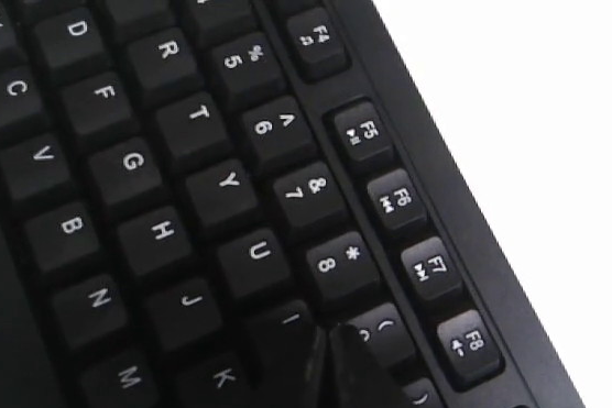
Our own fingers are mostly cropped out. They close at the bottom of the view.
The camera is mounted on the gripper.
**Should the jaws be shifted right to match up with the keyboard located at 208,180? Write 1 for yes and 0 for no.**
0

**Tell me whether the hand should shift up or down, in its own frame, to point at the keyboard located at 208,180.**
up

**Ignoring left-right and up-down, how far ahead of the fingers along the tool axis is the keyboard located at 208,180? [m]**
0.028

